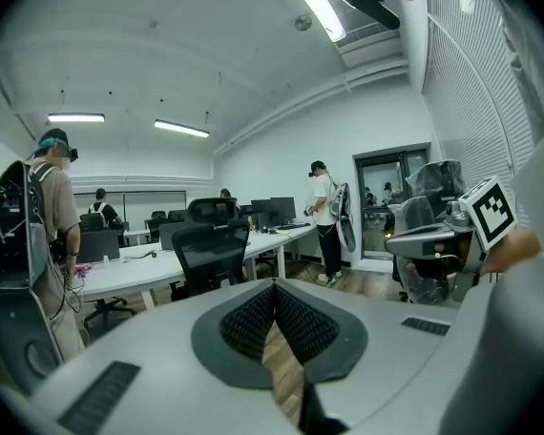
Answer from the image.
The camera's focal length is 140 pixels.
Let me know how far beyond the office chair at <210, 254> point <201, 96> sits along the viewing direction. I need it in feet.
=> Point <201, 96> sits 4.5ft further back.
